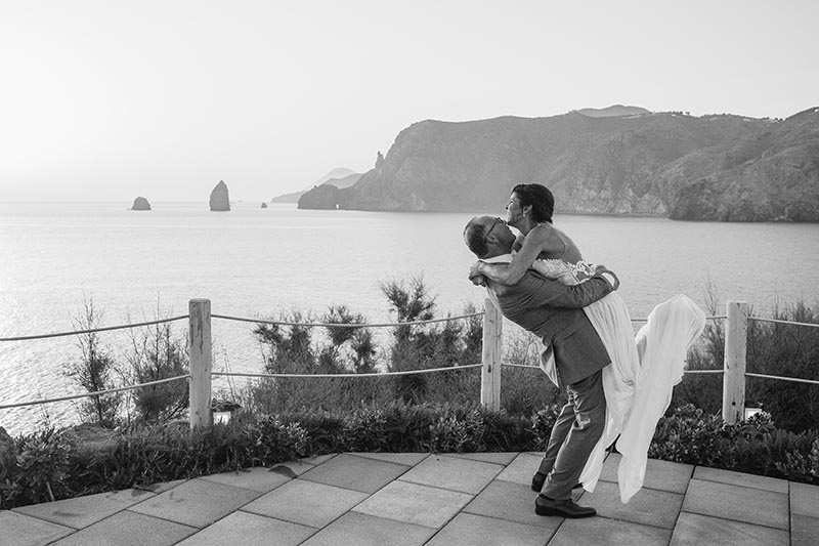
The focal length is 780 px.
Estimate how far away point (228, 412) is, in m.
6.375
